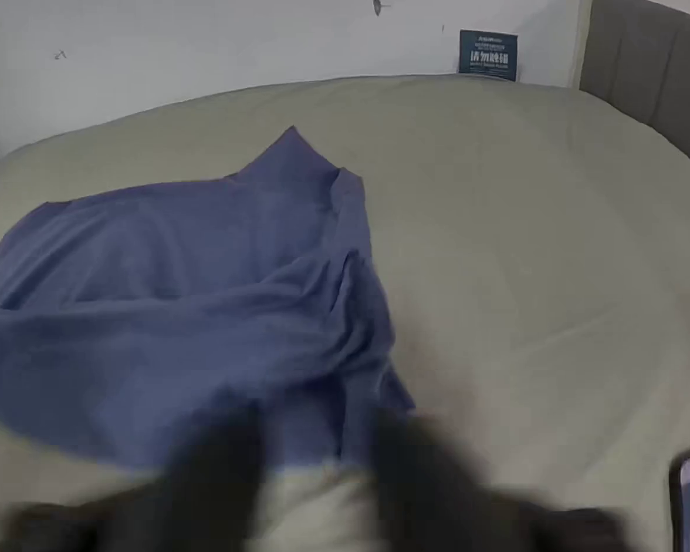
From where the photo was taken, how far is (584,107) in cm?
55.1

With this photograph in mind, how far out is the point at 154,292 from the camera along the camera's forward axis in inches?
9.49

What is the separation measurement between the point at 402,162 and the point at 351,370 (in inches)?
12.35

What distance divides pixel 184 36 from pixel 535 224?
93.3 centimetres

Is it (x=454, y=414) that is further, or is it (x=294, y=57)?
(x=294, y=57)

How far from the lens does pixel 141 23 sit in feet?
2.033

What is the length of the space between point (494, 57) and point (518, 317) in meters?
0.852

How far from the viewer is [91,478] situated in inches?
6.62

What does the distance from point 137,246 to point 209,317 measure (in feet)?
0.456

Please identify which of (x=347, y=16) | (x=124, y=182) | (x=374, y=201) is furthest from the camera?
(x=347, y=16)

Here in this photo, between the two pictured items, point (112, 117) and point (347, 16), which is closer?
point (347, 16)

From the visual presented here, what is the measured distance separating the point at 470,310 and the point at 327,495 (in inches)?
6.92

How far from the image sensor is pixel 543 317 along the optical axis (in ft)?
0.810

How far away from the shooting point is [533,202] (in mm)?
344

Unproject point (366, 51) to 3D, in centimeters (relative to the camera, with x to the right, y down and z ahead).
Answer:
(6.5, -58.7, 74.7)

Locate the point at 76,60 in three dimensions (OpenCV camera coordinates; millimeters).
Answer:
(-821, -660, 651)

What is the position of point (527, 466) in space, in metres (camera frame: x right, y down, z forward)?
(0.120, 0.124, 0.175)

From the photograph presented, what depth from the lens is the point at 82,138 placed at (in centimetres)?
69.1

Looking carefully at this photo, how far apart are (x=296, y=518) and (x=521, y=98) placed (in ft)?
2.595

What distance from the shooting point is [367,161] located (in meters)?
0.426

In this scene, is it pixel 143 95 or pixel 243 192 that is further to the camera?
pixel 143 95

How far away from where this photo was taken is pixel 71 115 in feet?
2.563

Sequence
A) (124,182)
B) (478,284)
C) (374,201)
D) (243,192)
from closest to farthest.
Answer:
1. (478,284)
2. (243,192)
3. (374,201)
4. (124,182)
